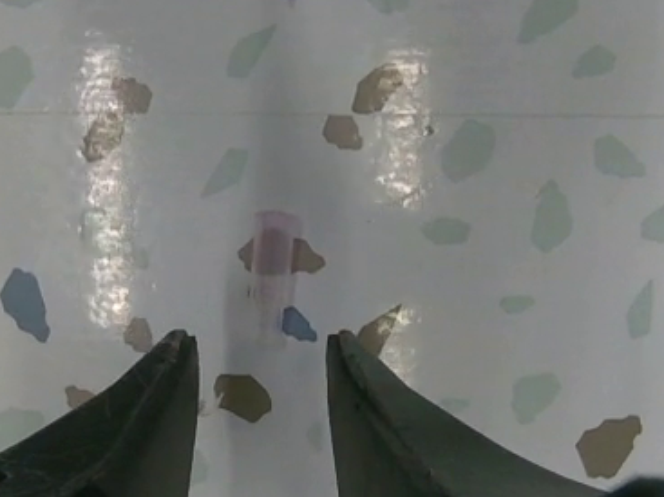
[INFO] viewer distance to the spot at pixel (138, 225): 17.5 cm
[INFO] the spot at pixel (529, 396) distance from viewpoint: 19.0 cm
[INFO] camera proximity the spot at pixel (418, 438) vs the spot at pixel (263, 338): The spot at pixel (418, 438)
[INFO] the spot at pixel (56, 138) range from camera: 16.9 cm
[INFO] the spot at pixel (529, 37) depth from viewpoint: 17.2 cm
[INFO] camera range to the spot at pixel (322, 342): 18.4 cm
